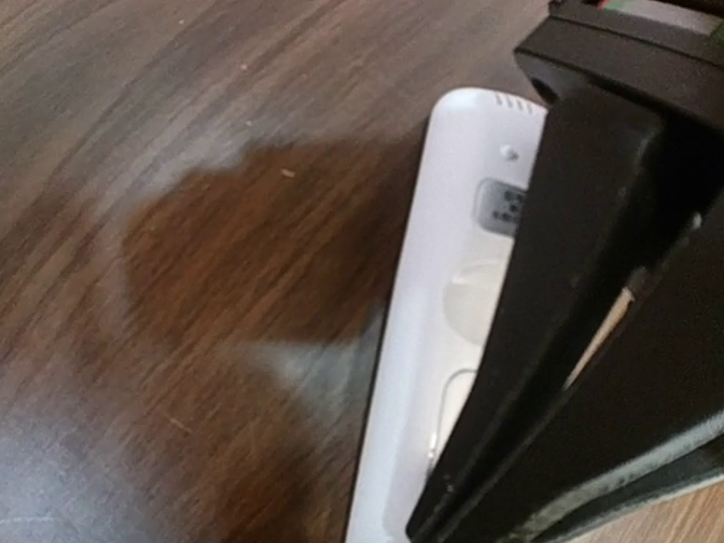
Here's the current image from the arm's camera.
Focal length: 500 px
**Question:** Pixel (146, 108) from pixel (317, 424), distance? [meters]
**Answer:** 0.083 m

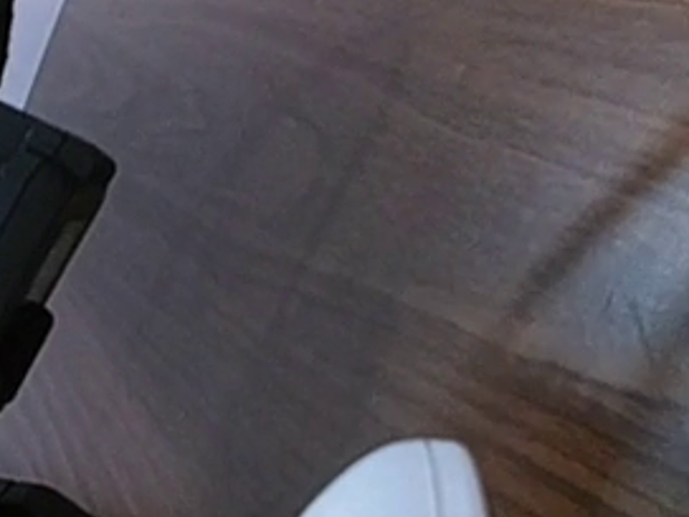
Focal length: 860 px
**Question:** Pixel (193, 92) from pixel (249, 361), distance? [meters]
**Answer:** 0.133 m

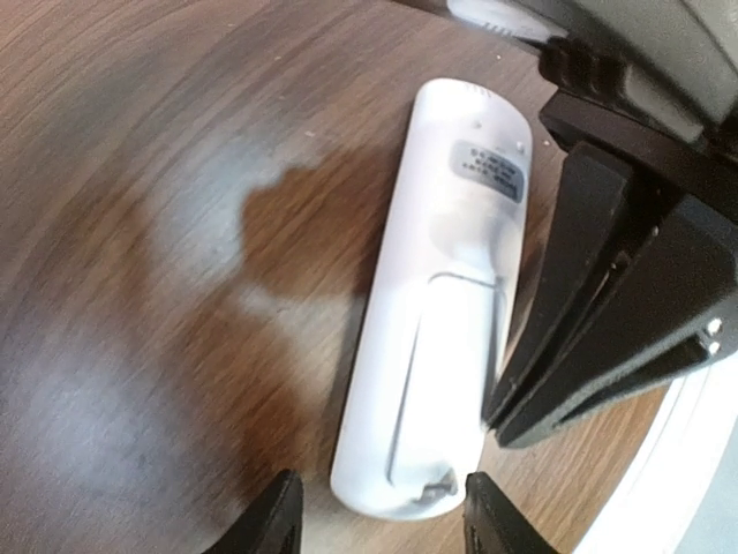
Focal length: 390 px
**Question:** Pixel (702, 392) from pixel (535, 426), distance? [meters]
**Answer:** 0.207 m

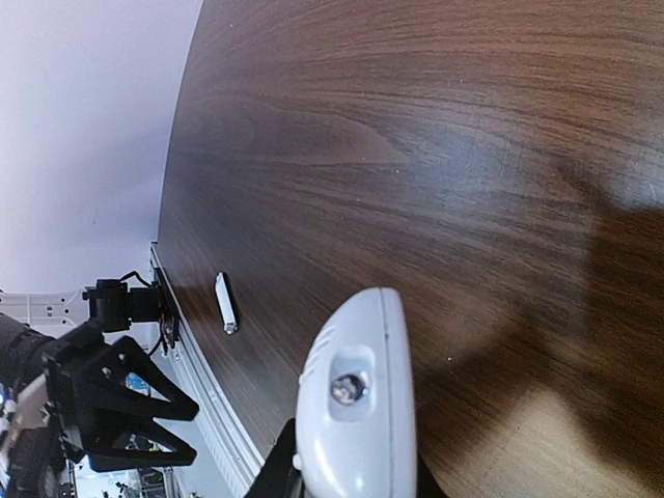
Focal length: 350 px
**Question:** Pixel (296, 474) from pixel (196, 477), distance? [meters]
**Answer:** 0.602 m

